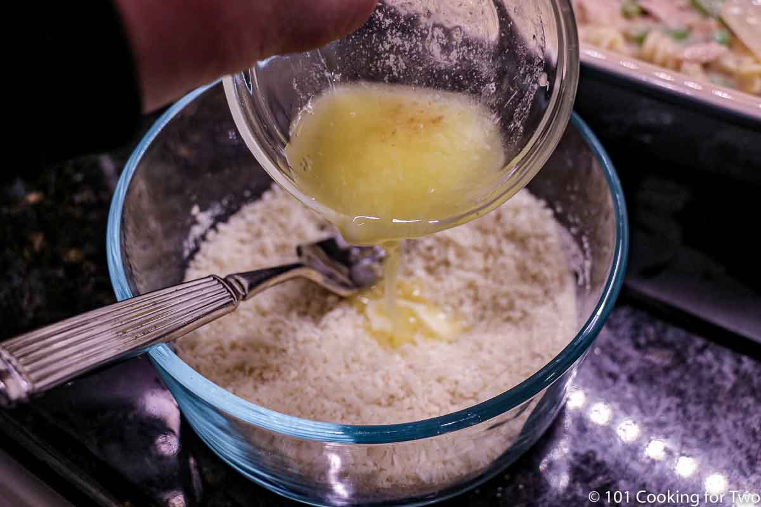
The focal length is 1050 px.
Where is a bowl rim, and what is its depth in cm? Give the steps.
Position in the image: (373, 430)
Edge pixels: (118, 297), (593, 335)
Span in pixels = sqrt((593 - 118)^2 + (335 - 297)^2) = 477 px
Actual span ≈ 15.5 cm
Distance from the camera = focal length * actual span / span in pixels = 1050 * 15.5 / 477 = 34.1 cm
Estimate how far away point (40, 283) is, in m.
0.45
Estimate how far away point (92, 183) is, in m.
0.49
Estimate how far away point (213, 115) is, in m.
0.45
